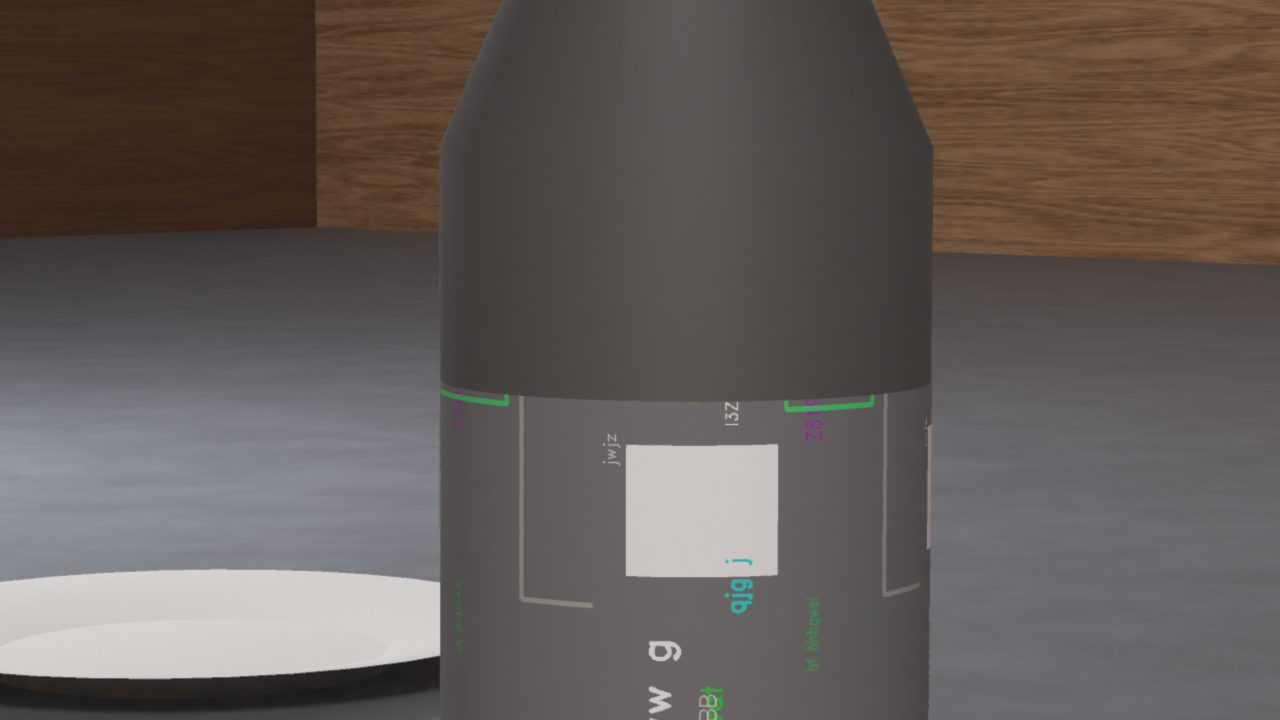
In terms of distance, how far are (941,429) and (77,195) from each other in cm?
299.4

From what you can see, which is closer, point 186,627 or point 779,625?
point 779,625

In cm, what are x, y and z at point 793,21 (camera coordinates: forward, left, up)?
(47.1, -2.2, 4.9)

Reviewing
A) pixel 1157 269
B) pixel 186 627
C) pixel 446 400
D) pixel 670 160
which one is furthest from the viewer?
pixel 1157 269

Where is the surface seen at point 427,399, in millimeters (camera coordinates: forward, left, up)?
(2116, 139, -26)

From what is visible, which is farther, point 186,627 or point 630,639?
point 186,627

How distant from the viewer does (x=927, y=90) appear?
14.005 ft

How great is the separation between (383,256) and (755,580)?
365.9 centimetres

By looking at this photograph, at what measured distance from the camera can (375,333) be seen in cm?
272.4

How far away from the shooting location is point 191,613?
1.189 meters

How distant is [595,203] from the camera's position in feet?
1.520

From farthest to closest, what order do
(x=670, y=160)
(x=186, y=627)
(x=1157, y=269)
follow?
(x=1157, y=269)
(x=186, y=627)
(x=670, y=160)

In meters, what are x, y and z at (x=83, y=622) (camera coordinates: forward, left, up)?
(1.171, 0.202, -0.095)

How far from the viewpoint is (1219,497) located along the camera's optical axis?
159.4 centimetres

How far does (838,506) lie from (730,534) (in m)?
0.018

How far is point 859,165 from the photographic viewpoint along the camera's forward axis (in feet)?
1.541

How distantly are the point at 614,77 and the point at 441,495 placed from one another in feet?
0.242

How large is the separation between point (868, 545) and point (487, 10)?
437.3 cm

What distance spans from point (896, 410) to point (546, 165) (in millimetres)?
64

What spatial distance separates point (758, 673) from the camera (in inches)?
18.41

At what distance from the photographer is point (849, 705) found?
47.5 centimetres

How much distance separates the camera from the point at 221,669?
1080 mm

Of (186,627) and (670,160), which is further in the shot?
(186,627)
